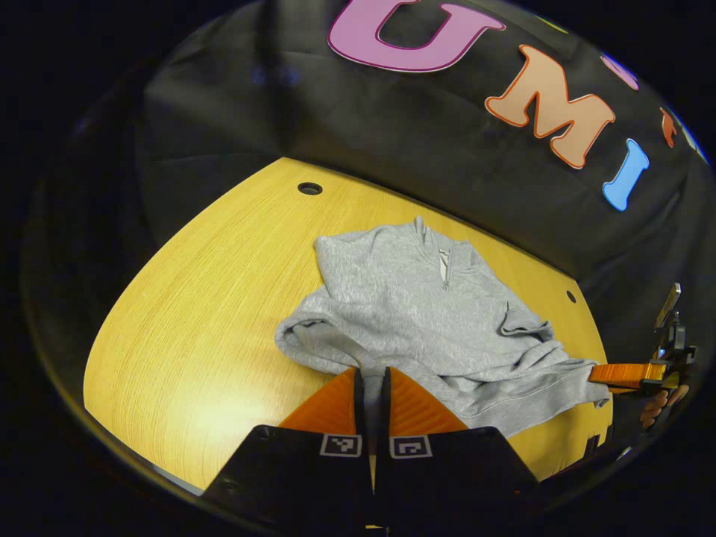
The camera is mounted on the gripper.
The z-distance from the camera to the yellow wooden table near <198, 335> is 22.1 centimeters.
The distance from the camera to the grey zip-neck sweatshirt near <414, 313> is 30.5 centimeters.
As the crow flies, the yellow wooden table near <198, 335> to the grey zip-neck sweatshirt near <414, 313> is 27.5 centimeters.
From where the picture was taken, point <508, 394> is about 22.8 centimeters away.
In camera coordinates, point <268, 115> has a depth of 35.1 centimeters.
